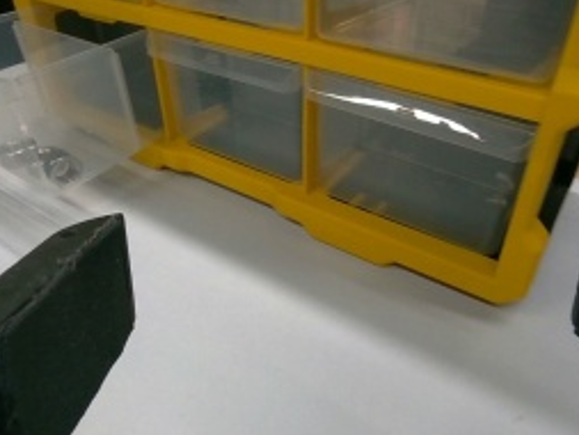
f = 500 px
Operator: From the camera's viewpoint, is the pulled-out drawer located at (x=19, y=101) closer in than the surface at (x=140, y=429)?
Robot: no
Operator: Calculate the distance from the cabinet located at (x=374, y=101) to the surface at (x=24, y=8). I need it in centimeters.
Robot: I'd say 29.3 centimetres.
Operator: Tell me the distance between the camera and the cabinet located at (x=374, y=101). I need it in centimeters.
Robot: It's 23.7 centimetres away.
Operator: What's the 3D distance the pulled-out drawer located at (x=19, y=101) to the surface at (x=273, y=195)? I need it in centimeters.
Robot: It comes to 15.0 centimetres.
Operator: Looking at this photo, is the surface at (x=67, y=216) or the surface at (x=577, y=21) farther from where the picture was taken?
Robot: The surface at (x=67, y=216), I'd say.
